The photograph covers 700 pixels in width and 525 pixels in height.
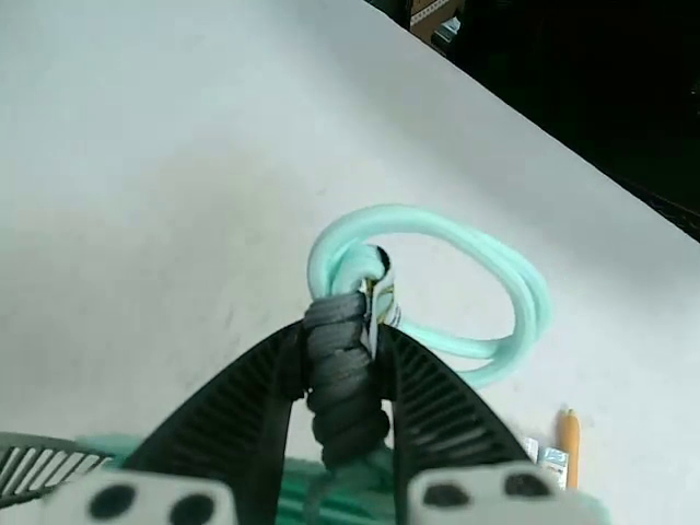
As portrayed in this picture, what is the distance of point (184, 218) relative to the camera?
33.8 centimetres

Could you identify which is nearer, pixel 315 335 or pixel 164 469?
pixel 164 469

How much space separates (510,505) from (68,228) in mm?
333

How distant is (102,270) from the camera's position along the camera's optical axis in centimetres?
31.8

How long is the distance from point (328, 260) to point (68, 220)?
0.263 metres

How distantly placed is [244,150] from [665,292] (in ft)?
1.093

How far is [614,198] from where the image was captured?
1.303 ft

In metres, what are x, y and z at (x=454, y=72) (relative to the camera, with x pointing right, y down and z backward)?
(0.080, -0.160, -0.416)

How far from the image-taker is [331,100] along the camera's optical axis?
39.0cm

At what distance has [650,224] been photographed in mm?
393

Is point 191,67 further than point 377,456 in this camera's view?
Yes

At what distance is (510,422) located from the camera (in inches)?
12.67

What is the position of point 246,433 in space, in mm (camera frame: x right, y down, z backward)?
(-21, 31, -91)

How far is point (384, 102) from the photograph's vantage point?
39.6cm

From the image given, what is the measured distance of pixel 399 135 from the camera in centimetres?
38.8

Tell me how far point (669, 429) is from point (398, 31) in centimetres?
36.9

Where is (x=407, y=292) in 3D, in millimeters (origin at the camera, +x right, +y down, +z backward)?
(33, 21, -344)

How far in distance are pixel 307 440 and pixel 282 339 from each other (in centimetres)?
19.6

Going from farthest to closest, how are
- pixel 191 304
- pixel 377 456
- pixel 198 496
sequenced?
1. pixel 191 304
2. pixel 377 456
3. pixel 198 496

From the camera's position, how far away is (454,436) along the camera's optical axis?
0.092 metres

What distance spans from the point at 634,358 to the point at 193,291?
1.016 feet

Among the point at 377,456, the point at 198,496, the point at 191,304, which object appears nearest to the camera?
the point at 198,496
